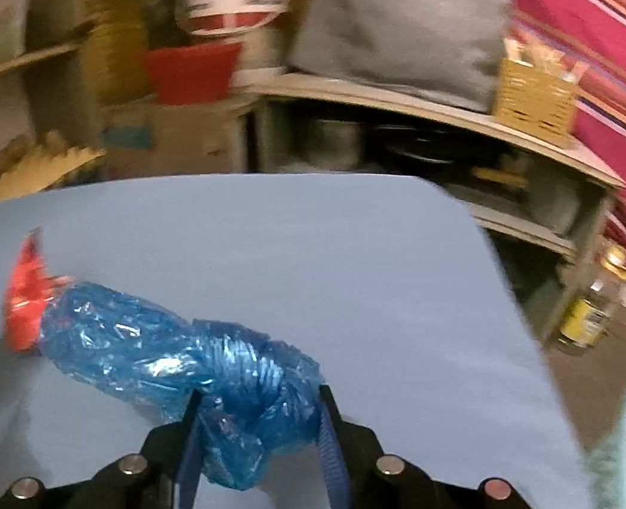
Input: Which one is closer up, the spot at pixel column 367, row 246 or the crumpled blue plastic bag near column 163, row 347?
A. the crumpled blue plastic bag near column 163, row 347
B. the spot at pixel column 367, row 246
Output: A. the crumpled blue plastic bag near column 163, row 347
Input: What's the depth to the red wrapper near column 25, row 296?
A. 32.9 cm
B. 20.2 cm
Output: B. 20.2 cm
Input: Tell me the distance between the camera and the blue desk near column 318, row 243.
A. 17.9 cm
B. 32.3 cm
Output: B. 32.3 cm
